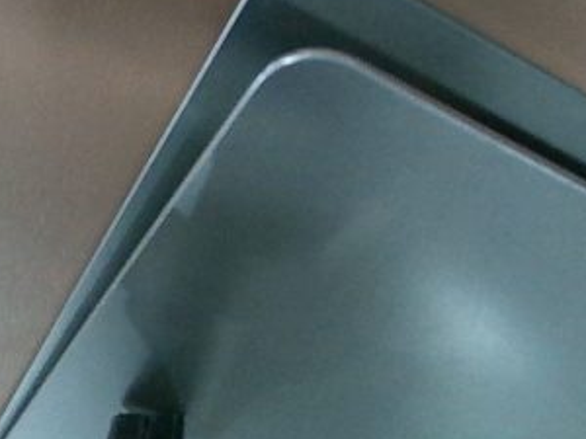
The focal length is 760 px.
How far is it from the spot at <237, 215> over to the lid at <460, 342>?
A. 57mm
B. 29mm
A.
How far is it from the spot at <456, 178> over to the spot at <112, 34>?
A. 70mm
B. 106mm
A.
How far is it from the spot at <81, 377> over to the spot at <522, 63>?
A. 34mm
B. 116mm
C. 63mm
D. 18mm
B.
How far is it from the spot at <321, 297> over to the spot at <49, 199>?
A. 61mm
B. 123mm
A.
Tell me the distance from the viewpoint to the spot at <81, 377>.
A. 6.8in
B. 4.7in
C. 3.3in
A.
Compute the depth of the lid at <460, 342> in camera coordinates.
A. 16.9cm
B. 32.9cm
A.
